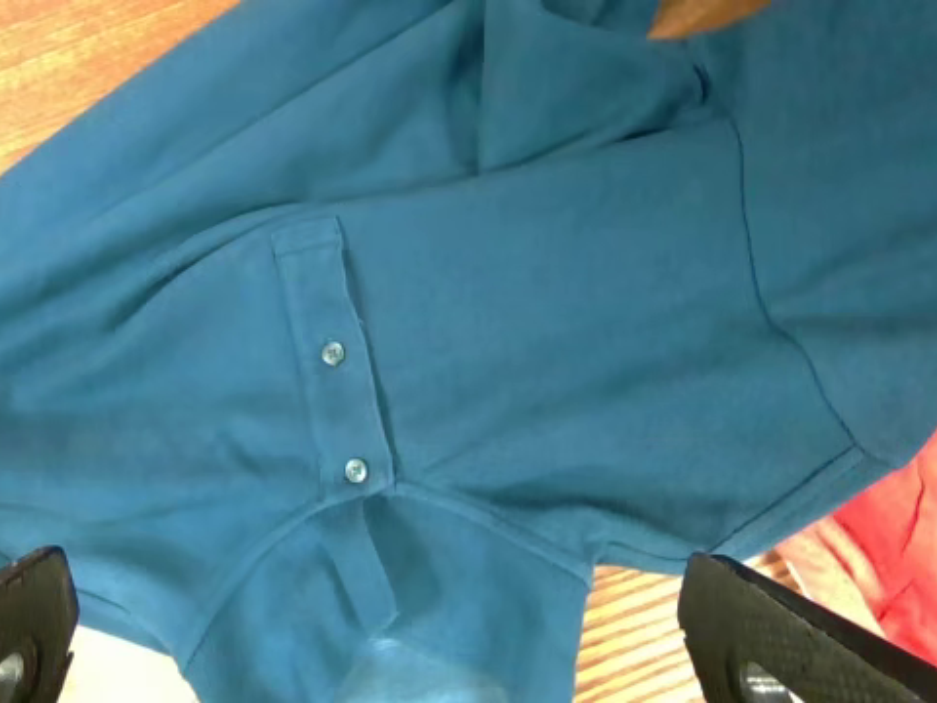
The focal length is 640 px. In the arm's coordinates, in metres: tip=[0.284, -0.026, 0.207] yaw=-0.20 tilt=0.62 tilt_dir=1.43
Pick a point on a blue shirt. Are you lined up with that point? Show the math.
Blue shirt: at (481, 295)
Spot straight below the gripper: (411, 505)
Error right in the image: about 0.035 m
Error up in the image: about 0.106 m
Image right, in the arm's axes = (cos(yaw), sin(yaw)) = (cos(-0.20), sin(-0.20)) = (0.980, -0.199)
Image up, in the arm's axes = (-sin(yaw), cos(yaw)) = (0.199, 0.980)
Move = error right * image right + error up * image up = 0.035 * (0.980, -0.199) + 0.106 * (0.199, 0.980) = (0.055, 0.097) m
New position = tip + move = (0.284, -0.026) + (0.055, 0.097) = (0.339, 0.071) m
Length of the move = sqrt(0.055^2 + 0.097^2) = 0.112 m
Lined up (within 0.02 m)? 0.112 >= 0.02, so no
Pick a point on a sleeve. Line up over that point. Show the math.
Sleeve: at (861, 88)
Spot straight below the gripper: (411, 505)
Error right in the image: about 0.220 m
Error up in the image: about 0.202 m
Image right, in the arm's axes = (cos(yaw), sin(yaw)) = (cos(-0.20), sin(-0.20)) = (0.980, -0.199)
Image up, in the arm's axes = (-sin(yaw), cos(yaw)) = (0.199, 0.980)
Move = error right * image right + error up * image up = 0.220 * (0.980, -0.199) + 0.202 * (0.199, 0.980) = (0.256, 0.154) m
New position = tip + move = (0.284, -0.026) + (0.256, 0.154) = (0.540, 0.128) m
Length of the move = sqrt(0.256^2 + 0.154^2) = 0.299 m
Lined up already (within 0.02 m)? 0.299 >= 0.02, so no
